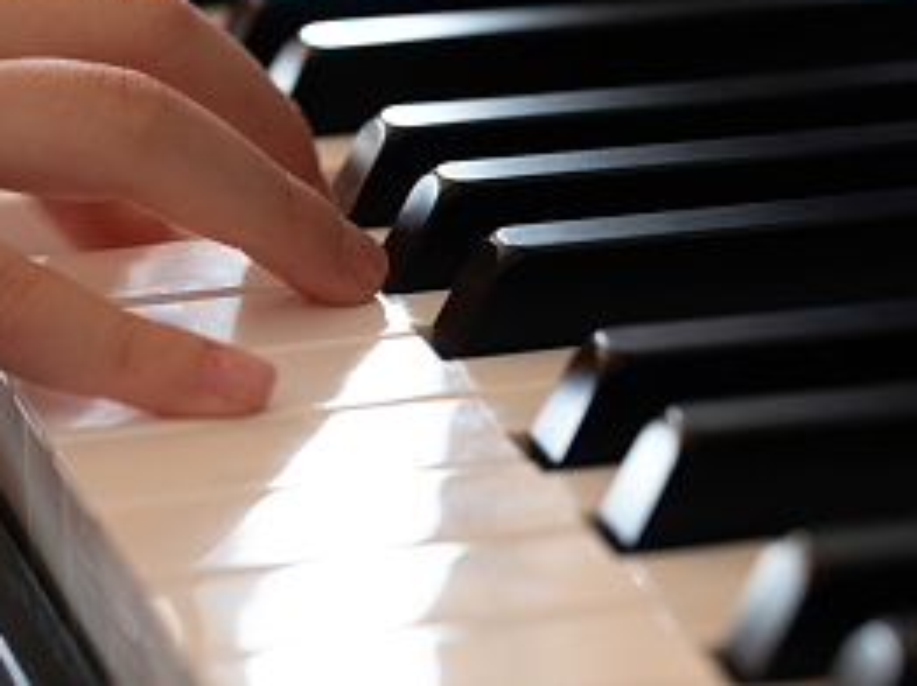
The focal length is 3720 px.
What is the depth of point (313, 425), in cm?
39.9
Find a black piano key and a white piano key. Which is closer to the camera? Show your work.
Black piano key: pixel (813, 253), depth ≈ 42.1 cm
White piano key: pixel (397, 593), depth ≈ 36.8 cm
Depths: 36.8 < 42.1
Answer: white piano key
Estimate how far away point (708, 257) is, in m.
0.42
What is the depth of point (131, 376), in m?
0.40
